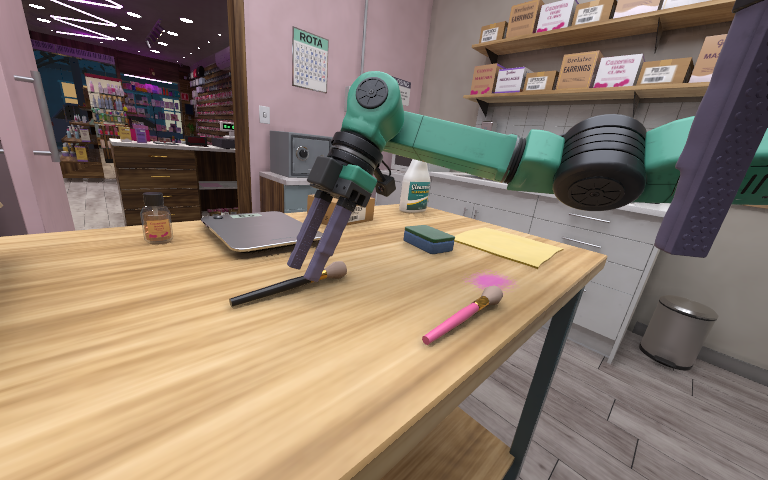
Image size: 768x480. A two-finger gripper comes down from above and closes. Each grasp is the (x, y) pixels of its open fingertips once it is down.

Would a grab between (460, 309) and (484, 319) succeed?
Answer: Yes

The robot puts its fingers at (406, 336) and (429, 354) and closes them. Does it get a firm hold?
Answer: No

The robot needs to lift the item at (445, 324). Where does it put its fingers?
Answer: [[454, 309], [482, 325]]

